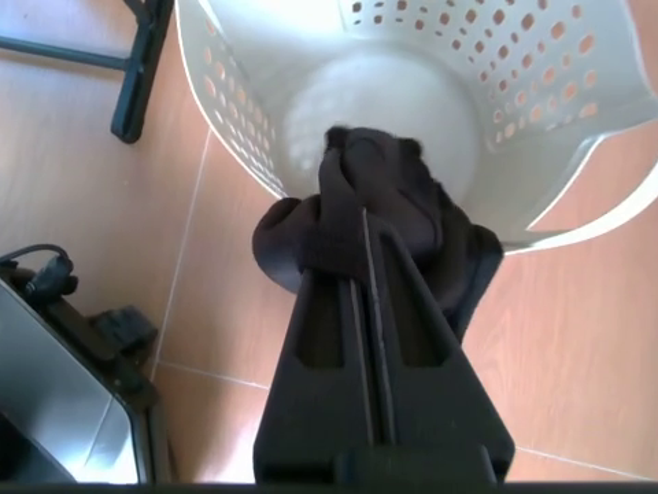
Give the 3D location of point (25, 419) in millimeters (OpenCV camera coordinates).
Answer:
(-312, 177, 443)

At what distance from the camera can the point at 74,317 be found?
1.589 feet

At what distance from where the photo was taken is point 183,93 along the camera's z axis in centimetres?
66.0

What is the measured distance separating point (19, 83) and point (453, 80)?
647mm

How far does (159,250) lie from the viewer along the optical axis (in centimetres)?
65.1

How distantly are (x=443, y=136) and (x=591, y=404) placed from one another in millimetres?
435

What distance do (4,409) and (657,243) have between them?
0.846 metres

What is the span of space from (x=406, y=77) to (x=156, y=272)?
0.458 m

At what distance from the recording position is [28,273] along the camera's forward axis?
1.628 feet

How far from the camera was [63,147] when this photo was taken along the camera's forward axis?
657 millimetres

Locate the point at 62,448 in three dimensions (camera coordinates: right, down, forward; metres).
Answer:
(-0.270, 0.203, 0.438)

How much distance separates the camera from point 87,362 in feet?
1.456

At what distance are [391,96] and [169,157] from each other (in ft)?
1.104

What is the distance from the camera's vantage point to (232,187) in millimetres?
652

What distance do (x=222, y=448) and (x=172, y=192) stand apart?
38.5 cm

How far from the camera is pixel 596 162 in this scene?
655 millimetres

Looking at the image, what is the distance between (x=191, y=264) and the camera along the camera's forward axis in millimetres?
650

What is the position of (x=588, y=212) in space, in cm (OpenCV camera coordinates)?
(37.9, -5.1, 64.8)
